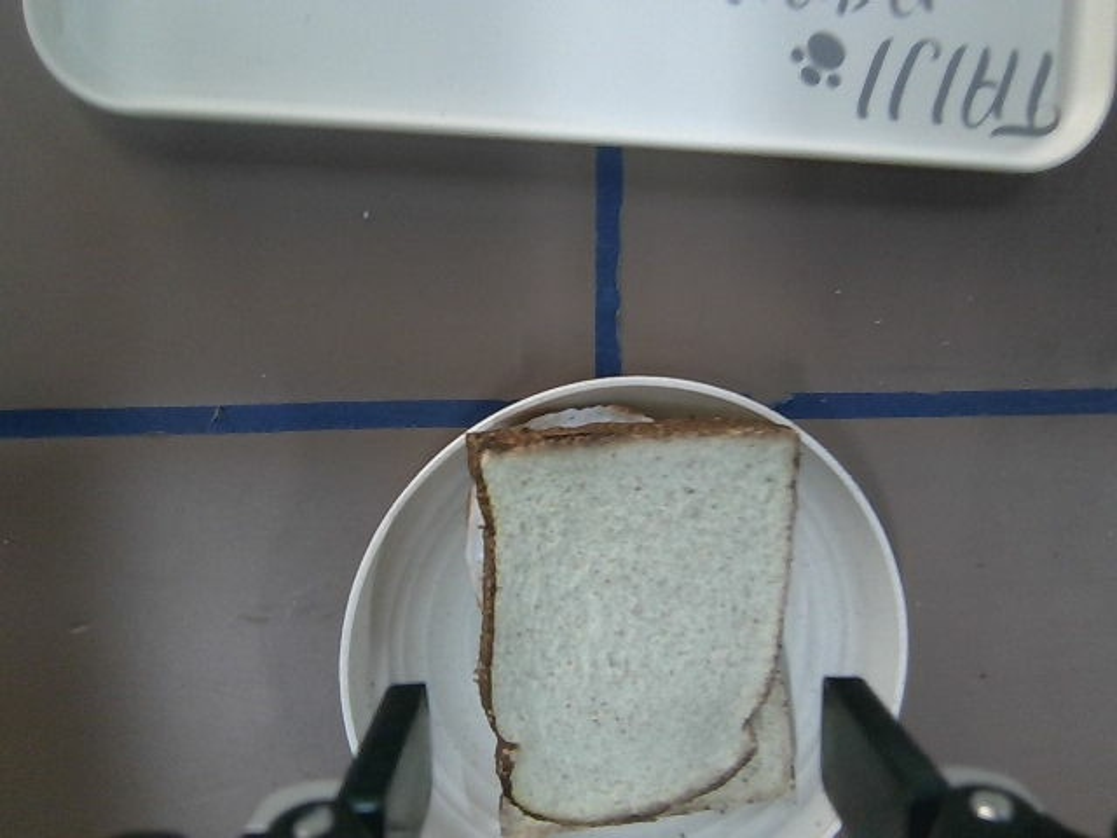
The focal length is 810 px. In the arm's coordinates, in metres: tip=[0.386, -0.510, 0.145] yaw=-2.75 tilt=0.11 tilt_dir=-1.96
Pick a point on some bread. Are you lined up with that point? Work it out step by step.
Bread: pixel (629, 613)
Where the gripper would land: (579, 604)
Gap right in the picture ~ 0.016 m
Gap up in the picture ~ -0.005 m
Picture right, in the arm's axes = (cos(yaw), sin(yaw)) = (cos(-2.75), sin(-2.75)) = (-0.924, -0.382)
Picture up, in the arm's axes = (-sin(yaw), cos(yaw)) = (0.382, -0.924)
Move = gap right * picture right + gap up * picture up = 0.016 * (-0.924, -0.382) + (-0.005) * (0.382, -0.924) = (-0.017, -0.001) m
New position = tip + move = (0.386, -0.510) + (-0.017, -0.001) = (0.369, -0.511) m
Length of the move = sqrt((-0.017)**2 + (-0.001)**2) = 0.017 m
Lined up (within 0.02 m)? 0.017 < 0.02, so yes
